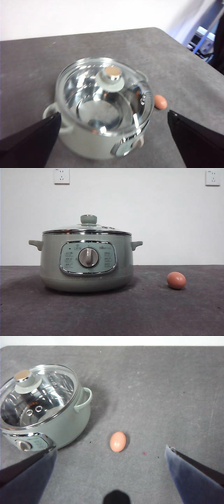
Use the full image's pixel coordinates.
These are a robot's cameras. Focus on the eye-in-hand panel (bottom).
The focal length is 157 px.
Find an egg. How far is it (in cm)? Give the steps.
Location: (118, 441)
Endpoints: (117, 431), (117, 452)
Span in the image = 452 - 431 = 21 px
True span ≈ 5.5 cm
Depth = focal length · true span / span in the image = 157 · 5.5 / 21 = 41.1 cm
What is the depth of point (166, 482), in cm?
36.6
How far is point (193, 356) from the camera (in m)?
0.613
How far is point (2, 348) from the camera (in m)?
0.908
